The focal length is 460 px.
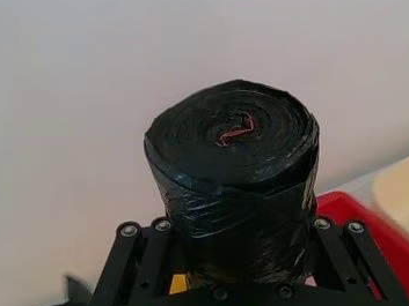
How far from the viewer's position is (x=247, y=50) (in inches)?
16.46

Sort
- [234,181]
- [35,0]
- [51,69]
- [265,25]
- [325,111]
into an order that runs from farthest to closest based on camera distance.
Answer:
[325,111]
[265,25]
[51,69]
[35,0]
[234,181]

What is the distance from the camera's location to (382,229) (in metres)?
0.413

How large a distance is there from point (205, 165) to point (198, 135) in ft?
0.043

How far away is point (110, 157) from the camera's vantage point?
0.408 meters

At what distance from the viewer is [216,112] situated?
5.45 inches

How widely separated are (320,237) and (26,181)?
0.297m

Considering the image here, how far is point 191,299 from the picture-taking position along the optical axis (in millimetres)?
112

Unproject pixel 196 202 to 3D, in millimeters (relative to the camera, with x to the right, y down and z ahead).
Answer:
(-2, 13, 124)

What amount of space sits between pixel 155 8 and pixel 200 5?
0.039 meters

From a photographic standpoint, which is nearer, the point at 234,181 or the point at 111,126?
the point at 234,181

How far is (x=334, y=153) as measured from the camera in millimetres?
551

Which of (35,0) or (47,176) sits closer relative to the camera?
(35,0)

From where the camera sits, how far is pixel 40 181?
1.276ft

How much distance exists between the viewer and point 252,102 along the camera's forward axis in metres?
0.139

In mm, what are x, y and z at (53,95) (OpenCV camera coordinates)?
(-115, -44, 357)

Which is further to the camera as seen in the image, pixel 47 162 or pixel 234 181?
pixel 47 162

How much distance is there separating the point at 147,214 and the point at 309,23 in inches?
9.68

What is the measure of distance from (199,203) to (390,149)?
1.787ft

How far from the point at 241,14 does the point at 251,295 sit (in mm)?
326

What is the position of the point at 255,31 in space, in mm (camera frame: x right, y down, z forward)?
(47, -110, 412)

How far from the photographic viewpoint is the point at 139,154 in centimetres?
42.0

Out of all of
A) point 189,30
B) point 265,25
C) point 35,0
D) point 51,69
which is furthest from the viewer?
point 265,25
